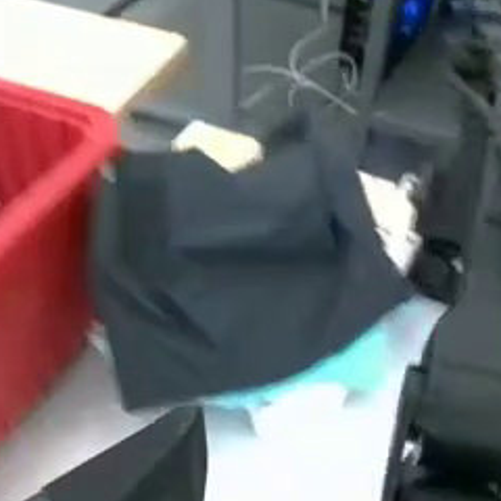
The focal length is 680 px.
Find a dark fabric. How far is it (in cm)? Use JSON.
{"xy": [247, 276], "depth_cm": 59.4}
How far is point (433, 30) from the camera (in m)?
2.914
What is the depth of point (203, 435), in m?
0.108
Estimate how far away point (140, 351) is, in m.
0.583
